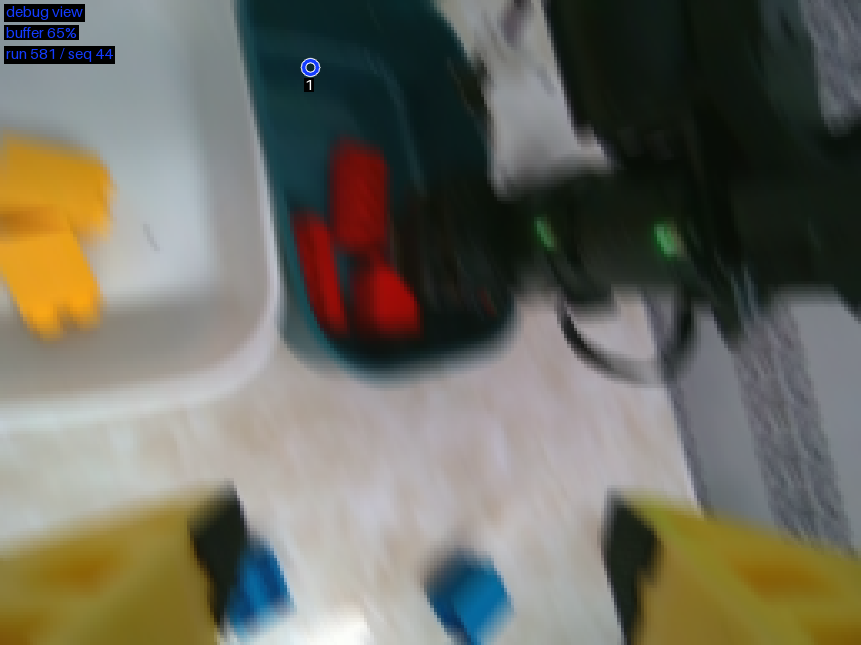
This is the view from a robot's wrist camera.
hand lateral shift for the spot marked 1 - 8 cm to the left.
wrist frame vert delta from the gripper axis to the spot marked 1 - 7 cm up.
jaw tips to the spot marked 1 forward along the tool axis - 33 cm.
